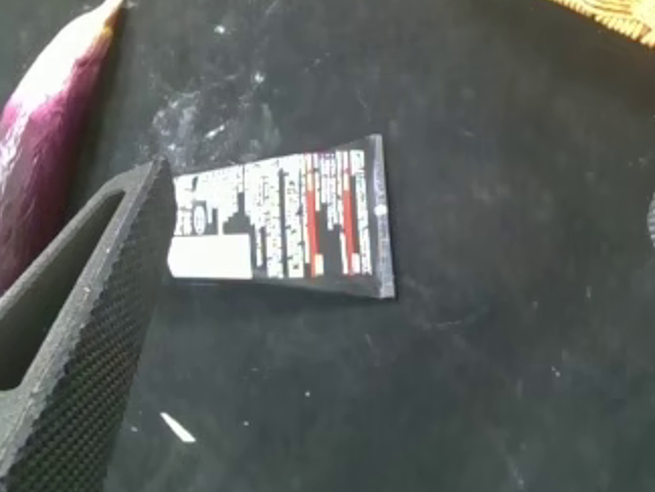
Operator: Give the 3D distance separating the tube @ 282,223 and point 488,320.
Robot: About 10.0 cm apart.
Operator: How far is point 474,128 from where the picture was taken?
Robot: It's roughly 29.6 cm from the lens.
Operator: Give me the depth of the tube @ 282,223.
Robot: It's about 29.7 cm away.
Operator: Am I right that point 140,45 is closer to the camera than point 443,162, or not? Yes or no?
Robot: no
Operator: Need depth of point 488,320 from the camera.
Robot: That's 28.2 cm.
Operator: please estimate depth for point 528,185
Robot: I'd say 28.4 cm.
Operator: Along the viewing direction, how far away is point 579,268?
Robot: Its depth is about 27.1 cm.
